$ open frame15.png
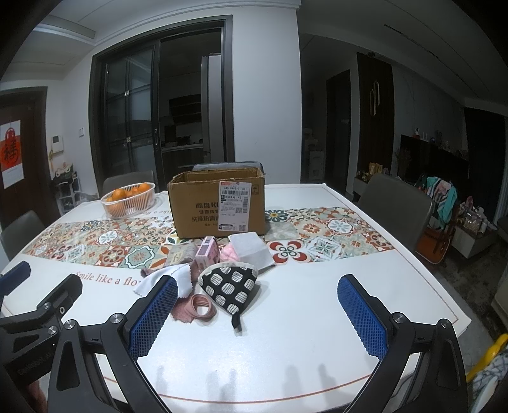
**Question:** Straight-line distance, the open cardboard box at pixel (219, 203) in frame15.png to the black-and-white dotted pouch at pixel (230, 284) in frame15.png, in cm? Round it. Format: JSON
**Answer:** {"value_cm": 22}

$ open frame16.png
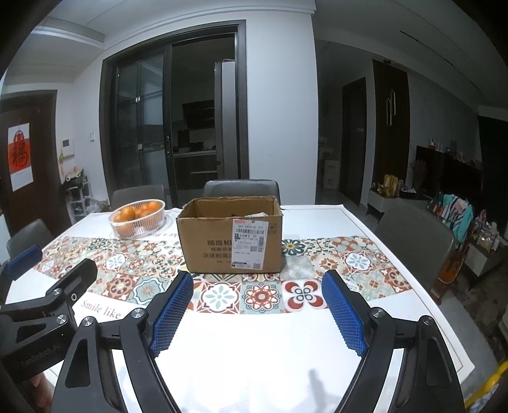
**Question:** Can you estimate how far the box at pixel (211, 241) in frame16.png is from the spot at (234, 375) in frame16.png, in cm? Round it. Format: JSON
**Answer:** {"value_cm": 28}

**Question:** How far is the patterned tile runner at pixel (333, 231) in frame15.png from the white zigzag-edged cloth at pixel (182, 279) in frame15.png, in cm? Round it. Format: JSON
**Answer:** {"value_cm": 40}

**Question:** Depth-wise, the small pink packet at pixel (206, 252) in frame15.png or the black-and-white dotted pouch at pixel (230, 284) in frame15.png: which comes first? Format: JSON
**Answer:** {"value": "black-and-white dotted pouch"}

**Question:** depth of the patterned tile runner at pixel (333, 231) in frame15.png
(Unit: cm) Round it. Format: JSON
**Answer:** {"value_cm": 51}

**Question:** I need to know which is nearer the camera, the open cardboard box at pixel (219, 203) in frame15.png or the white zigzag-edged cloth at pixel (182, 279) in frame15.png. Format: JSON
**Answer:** {"value": "white zigzag-edged cloth"}

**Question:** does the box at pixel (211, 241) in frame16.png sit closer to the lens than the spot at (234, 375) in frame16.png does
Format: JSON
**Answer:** {"value": false}

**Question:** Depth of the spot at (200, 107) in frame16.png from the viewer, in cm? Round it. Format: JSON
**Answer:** {"value_cm": 316}

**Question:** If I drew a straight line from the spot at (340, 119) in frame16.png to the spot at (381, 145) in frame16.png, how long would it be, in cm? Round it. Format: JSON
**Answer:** {"value_cm": 136}

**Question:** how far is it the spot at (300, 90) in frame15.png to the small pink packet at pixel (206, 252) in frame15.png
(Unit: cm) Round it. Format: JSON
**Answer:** {"value_cm": 163}

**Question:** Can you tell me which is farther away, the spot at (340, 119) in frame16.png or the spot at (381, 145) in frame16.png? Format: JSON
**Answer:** {"value": "spot at (340, 119) in frame16.png"}

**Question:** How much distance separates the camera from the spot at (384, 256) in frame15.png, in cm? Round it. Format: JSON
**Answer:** {"value_cm": 39}

